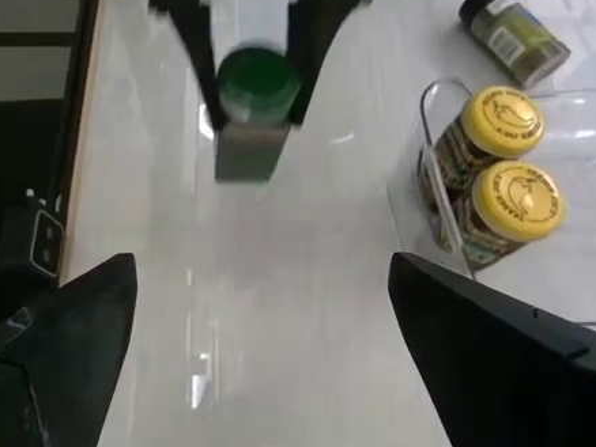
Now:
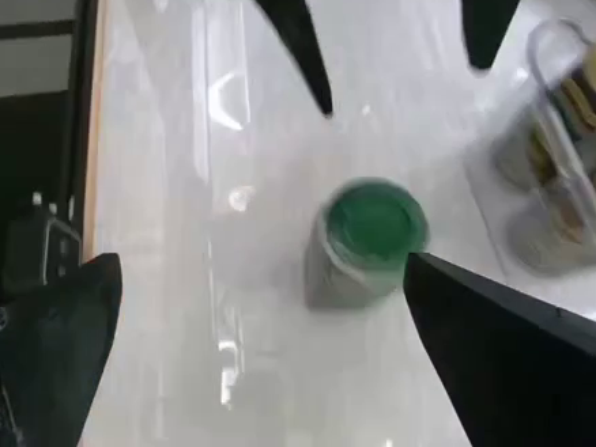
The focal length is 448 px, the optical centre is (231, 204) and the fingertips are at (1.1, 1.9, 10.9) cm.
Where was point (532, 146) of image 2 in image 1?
[426, 176]
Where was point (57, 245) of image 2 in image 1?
[44, 231]
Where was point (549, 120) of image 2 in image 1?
[430, 158]
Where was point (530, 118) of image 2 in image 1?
[426, 155]
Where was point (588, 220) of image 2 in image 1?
[452, 243]
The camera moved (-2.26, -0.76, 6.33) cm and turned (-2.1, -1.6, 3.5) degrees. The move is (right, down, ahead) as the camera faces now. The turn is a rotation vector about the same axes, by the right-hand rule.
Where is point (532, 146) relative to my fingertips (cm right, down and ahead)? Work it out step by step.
Match in image 1: (426, 176)
Lens distortion: small
Corrected for the turn = (426, 176) rotated by (2.1, 1.6, -3.5) degrees = (439, 147)
Disparity in x = 439 - 532 = -93 px
Pixels from centre = 439 - 231 = 208 px
Depth = (focal length * move right - pixels from centre * move ahead) / disparity = (448 * (-2.26) - 208 * 6.33) / (-93) = (-1012.48 - 1316.64) / (-93) = -2329.12 / (-93) = 25.0 cm
Right of the camera: about 17.0 cm
Down from the camera: about -3.3 cm
From the fingertips = (right, down, depth) - fingertips = (17.0, -3.3, 25.0) - (1.1, 1.9, 10.9) = (15.9, -5.2, 14.1) cm
Is that point where the fingertips would close? no
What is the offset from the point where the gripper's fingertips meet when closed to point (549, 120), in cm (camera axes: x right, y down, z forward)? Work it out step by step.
Match in image 1: (430, 158)
Lens distortion: small
Corrected for the turn = (430, 158) rotated by (2.1, 1.6, -3.5) degrees = (442, 128)
Disparity in x = 442 - 549 = -107 px
Pixels from centre = 442 - 231 = 211 px
Depth = (focal length * move right - pixels from centre * move ahead) / disparity = (448 * (-2.26) - 211 * 6.33) / (-107) = (-1012.48 - 1335.63) / (-107) = -2348.11 / (-107) = 21.9 cm
Right of the camera: about 15.8 cm
Down from the camera: about -4.2 cm
From the fingertips = (right, down, depth) - fingertips = (15.8, -4.2, 21.9) - (1.1, 1.9, 10.9) = (14.7, -6.1, 11.0) cm
Is that point where the fingertips would close? no
